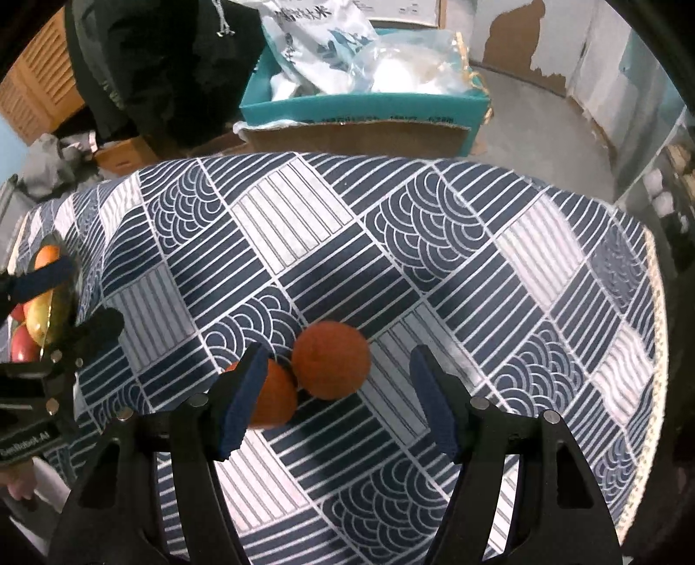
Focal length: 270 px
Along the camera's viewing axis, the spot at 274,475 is 0.143 m out.
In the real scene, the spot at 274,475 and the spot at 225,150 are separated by 0.660 m, point to point.
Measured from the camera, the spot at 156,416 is 0.063 m away.
